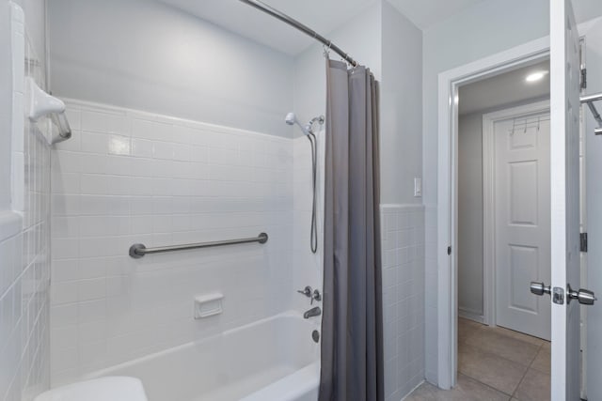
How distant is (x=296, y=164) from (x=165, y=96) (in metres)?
0.98

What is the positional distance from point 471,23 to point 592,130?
3.00 feet

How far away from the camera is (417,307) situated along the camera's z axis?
6.05 ft

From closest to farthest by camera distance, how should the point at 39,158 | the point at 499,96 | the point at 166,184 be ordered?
1. the point at 39,158
2. the point at 166,184
3. the point at 499,96

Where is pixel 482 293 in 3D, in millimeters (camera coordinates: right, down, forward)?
(1917, 986, 2877)

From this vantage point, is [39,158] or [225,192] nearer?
[39,158]

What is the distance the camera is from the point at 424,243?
1.91 meters

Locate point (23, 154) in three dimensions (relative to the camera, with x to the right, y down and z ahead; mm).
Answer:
(-639, -106, 625)

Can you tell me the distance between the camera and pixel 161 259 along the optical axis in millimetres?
1538

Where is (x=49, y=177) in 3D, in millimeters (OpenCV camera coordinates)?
(-1108, -99, 1197)

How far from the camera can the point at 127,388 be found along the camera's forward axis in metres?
1.00

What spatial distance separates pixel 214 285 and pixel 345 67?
149cm

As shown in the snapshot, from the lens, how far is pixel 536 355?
7.30 feet

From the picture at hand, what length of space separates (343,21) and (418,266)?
1709mm

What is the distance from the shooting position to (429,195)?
1891 mm

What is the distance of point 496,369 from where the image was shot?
203 centimetres

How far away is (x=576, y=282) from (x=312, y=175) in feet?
4.66

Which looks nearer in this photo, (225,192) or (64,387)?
(64,387)

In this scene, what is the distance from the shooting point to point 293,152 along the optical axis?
2145 mm

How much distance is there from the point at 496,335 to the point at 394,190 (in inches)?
80.8

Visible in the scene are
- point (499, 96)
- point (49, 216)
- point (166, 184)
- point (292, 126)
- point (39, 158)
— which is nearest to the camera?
point (39, 158)

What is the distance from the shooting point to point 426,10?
1.70m

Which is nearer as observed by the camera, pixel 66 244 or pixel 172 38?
pixel 66 244
